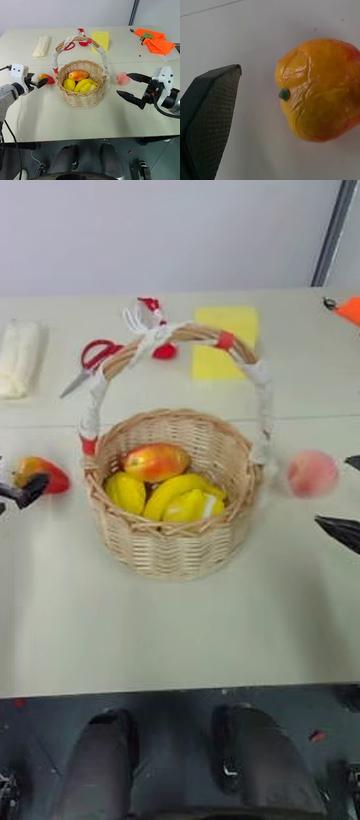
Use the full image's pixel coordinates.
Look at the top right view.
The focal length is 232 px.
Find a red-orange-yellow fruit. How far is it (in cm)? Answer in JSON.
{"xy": [330, 90], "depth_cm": 11.4}
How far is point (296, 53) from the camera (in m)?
0.13
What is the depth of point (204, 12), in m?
0.21
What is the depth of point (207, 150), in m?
0.07
